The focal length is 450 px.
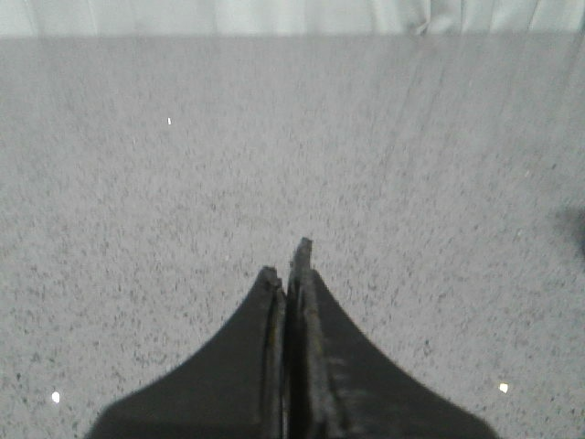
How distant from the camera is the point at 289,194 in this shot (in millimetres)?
399

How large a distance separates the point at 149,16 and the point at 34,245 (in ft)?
1.570

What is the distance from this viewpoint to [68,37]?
27.62 inches

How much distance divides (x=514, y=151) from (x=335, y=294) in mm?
276

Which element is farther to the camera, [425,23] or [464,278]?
[425,23]

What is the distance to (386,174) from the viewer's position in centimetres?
42.7

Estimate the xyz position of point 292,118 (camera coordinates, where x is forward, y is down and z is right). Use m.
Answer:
(0.512, -0.092, -0.002)

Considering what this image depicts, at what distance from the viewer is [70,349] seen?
27.3 centimetres

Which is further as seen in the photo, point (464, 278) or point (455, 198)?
point (455, 198)

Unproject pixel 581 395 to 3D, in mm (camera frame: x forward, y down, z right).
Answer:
(255, 111, 163)

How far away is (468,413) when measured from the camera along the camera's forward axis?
0.062m

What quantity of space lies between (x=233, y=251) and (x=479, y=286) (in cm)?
18.0

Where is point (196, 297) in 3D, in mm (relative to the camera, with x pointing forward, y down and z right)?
(305, 67, -66)

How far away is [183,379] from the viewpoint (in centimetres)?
6.7

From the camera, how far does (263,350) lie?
0.078 metres

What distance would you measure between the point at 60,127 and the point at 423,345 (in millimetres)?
425

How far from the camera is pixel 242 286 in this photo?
313 millimetres

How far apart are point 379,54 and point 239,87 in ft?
0.762

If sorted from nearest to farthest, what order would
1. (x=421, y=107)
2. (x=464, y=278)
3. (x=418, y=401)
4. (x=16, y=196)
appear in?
(x=418, y=401) → (x=464, y=278) → (x=16, y=196) → (x=421, y=107)

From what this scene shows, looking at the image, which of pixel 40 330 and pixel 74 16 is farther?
pixel 74 16

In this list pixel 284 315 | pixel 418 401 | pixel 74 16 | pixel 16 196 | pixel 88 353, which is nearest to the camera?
pixel 418 401

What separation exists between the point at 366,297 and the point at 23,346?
218mm

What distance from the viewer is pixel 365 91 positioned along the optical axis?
0.575 metres
